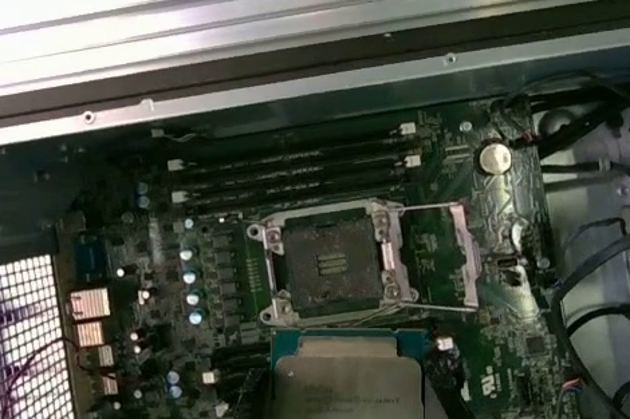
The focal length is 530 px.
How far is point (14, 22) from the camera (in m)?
0.38
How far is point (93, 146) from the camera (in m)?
0.30
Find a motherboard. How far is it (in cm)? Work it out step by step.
Pixel: (216, 238)
Endpoints: (70, 312), (554, 272)
Size in the image = sqrt((554 - 70)^2 + (312 - 272)^2) = 486 px
Physical size: about 30.4 cm
Depth = focal length * physical size / size in the image = 530 * 30.4 / 486 = 33.2 cm
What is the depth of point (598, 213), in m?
0.36
